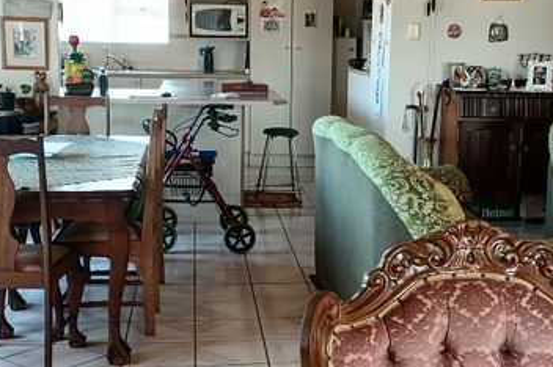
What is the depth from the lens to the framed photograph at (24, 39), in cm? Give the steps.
Edge pixels: (24, 16), (24, 70)
Real size across the line of sight ≈ 37.0 cm
Size in the image = 70 - 16 = 54 px
Focal length ≈ 940 px
Depth = focal length * real size / size in the image = 940 * 37.0 / 54 = 644.1 cm
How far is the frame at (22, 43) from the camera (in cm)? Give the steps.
Edge pixels: (25, 16), (25, 70)
Real size across the line of sight ≈ 36.8 cm
Size in the image = 70 - 16 = 54 px
Depth = focal length * real size / size in the image = 940 * 36.8 / 54 = 640.6 cm
